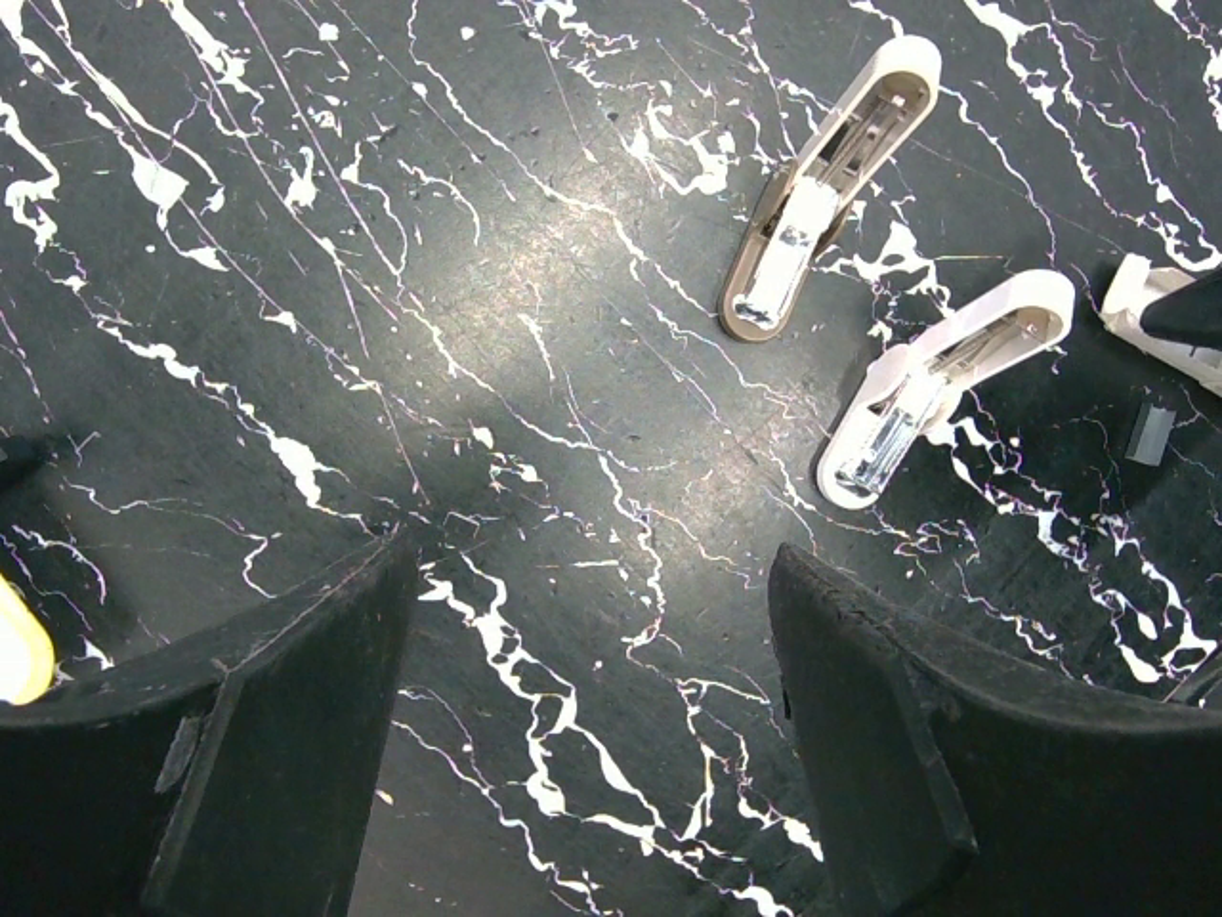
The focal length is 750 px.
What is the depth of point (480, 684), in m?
0.294
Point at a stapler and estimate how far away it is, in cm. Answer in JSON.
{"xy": [804, 205], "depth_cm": 27.4}
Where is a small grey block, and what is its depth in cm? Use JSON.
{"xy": [1148, 444], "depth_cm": 32.5}
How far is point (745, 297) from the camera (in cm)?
28.1
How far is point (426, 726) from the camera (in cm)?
29.3
